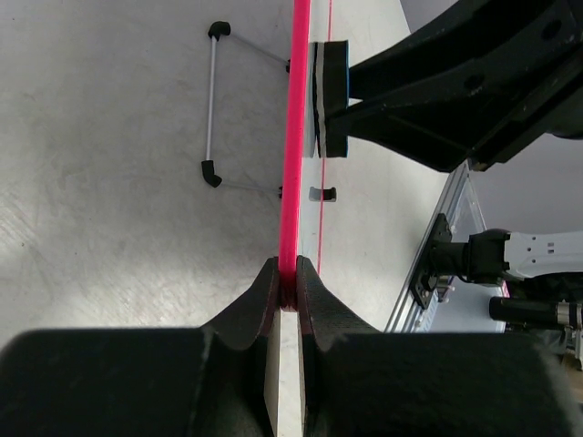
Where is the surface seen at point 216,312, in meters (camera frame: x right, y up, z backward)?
(-0.070, -0.081, -0.327)

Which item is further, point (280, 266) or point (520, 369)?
point (280, 266)

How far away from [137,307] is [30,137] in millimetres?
138

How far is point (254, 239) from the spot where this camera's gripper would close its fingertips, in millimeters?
217

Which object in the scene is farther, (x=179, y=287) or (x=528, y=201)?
(x=528, y=201)

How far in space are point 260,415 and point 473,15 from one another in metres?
0.205

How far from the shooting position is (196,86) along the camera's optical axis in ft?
1.048

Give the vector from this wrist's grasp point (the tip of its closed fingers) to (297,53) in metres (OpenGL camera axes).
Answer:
(0.003, 0.082, 0.015)

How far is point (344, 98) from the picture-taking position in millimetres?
189

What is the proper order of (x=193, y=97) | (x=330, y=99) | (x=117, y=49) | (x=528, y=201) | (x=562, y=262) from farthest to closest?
(x=528, y=201), (x=562, y=262), (x=193, y=97), (x=117, y=49), (x=330, y=99)

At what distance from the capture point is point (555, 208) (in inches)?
32.18

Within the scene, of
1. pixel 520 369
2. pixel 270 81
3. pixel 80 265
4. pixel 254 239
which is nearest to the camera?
pixel 520 369

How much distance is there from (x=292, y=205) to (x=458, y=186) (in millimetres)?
779

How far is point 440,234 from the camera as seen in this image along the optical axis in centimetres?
70.1

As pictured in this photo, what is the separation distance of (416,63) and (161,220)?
0.218 meters

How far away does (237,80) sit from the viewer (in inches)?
13.96

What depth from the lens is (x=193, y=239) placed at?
31.3 cm

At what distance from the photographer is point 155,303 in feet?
0.935

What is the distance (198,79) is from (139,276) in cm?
18.0

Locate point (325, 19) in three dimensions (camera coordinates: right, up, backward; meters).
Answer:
(0.042, 0.268, -0.465)

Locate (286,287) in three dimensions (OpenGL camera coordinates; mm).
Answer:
(-2, -22, -126)

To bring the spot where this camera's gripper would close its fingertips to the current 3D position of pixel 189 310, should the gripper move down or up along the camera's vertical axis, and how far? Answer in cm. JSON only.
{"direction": "down", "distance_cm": 5.7}

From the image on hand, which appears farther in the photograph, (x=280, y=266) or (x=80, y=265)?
(x=80, y=265)

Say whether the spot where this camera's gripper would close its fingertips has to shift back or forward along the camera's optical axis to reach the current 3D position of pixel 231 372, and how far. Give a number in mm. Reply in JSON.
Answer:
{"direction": "back", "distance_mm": 103}

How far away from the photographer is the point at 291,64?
0.135 m

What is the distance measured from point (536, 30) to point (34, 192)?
28.7 centimetres

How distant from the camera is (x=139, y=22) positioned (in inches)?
11.12
